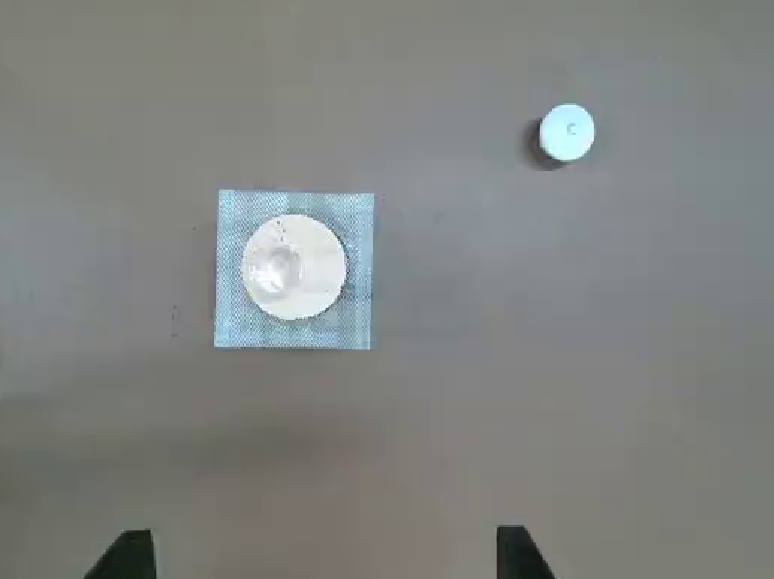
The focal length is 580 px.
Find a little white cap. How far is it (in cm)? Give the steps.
Pixel: (568, 130)
Edge pixels: (567, 103), (567, 160)
Size in pixels = 160 - 103 = 57 px
Actual size: about 5.2 cm
Depth = focal length * actual size / size in pixels = 580 * 5.2 / 57 = 52.9 cm
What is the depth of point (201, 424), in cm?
60.6
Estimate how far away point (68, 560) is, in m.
0.620
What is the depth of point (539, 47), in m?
0.568
